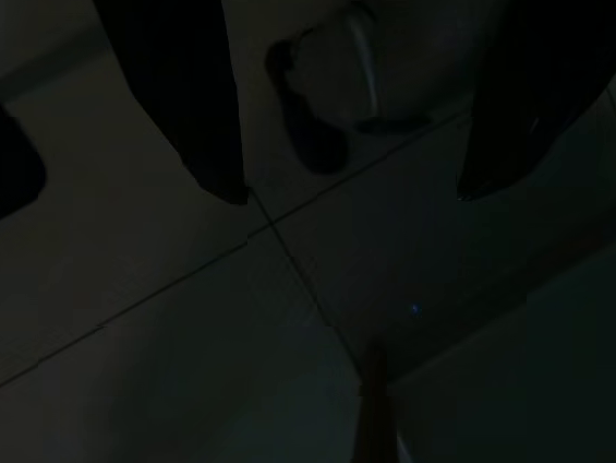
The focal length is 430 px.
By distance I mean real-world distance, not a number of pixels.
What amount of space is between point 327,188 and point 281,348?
10.12 inches

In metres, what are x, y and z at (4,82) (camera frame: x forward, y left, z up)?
(0.588, 0.406, 0.199)

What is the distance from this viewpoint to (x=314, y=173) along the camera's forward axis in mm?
644

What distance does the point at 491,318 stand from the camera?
0.616m

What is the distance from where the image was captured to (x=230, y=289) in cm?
65.1

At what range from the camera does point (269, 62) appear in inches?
24.17

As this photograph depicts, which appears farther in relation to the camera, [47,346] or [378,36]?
[47,346]

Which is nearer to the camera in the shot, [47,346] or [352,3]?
[352,3]

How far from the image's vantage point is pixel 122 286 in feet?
2.116

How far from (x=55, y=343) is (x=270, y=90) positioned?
498 mm

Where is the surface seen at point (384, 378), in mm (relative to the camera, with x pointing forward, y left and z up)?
(606, -109, -209)

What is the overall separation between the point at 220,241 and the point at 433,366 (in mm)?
350

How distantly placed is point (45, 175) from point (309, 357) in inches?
18.37

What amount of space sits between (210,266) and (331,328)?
0.682 ft

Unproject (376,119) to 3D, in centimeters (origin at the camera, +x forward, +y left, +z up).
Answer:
(28.6, -4.5, 7.4)

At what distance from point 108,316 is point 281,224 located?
296 millimetres

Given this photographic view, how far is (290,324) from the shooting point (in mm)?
665

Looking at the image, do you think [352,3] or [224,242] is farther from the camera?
[224,242]

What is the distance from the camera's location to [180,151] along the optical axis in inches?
3.43

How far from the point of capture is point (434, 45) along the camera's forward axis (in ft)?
0.679

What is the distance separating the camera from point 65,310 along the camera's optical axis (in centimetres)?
64.6
